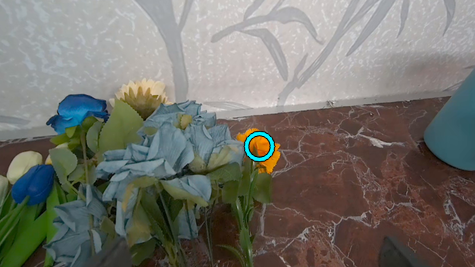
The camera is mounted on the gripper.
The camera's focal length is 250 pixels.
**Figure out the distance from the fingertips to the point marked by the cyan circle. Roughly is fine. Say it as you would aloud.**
Twenty-six centimetres

